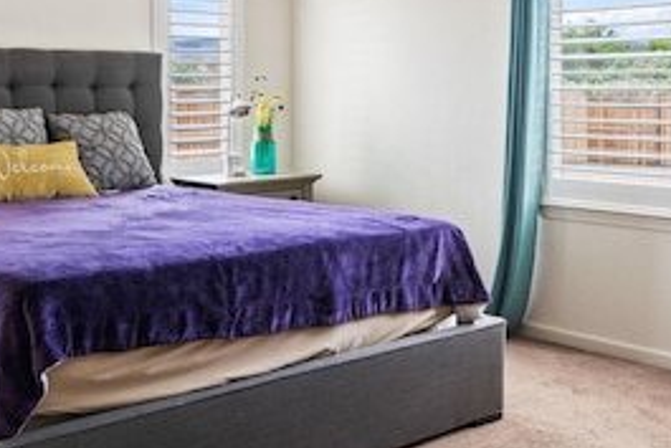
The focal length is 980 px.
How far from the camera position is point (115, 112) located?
5.16 metres

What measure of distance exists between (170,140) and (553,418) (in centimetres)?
284

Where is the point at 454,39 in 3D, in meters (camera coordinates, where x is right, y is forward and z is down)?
(0.65, 5.31, -1.01)

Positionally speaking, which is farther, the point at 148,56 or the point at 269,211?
the point at 148,56

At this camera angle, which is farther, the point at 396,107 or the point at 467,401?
the point at 396,107

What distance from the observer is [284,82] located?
628 cm

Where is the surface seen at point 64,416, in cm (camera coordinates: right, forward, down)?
(-72, 262, 50)

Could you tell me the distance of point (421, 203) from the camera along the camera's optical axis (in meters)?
5.62

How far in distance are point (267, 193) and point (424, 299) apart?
2.17 metres

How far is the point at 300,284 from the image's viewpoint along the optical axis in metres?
3.17

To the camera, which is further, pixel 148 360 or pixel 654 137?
pixel 654 137

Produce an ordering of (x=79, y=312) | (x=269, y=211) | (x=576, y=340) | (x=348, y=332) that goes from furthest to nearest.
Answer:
(x=576, y=340) → (x=269, y=211) → (x=348, y=332) → (x=79, y=312)

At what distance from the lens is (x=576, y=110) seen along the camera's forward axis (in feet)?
16.0

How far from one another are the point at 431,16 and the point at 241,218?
222 centimetres

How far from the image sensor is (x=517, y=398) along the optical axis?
4182mm

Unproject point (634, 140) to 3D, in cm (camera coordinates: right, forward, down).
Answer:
(140, 466, -40)

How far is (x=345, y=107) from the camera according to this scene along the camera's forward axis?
6010mm

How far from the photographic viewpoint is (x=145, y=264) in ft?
9.22

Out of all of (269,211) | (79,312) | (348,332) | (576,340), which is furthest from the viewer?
(576,340)

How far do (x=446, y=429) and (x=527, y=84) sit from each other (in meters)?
1.92

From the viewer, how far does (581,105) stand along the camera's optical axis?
191 inches

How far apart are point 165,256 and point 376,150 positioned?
121 inches

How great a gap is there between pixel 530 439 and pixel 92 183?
2.36 meters
